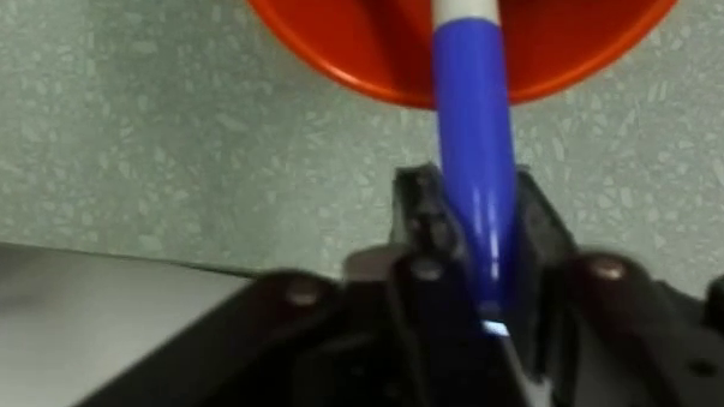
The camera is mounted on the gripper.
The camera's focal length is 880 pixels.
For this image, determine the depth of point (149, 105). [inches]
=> 11.0 inches
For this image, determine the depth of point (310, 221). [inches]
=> 11.9 inches
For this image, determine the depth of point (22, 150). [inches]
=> 11.5 inches
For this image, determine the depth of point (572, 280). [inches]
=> 5.1 inches
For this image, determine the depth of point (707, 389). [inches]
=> 3.9 inches
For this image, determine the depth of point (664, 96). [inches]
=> 10.4 inches
